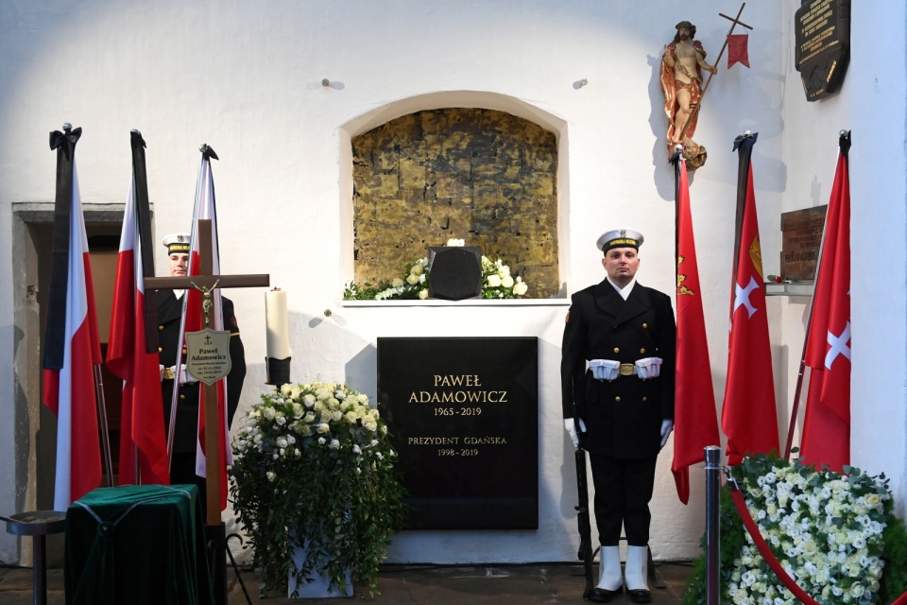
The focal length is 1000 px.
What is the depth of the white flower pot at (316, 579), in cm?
466.4
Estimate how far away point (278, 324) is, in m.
4.680
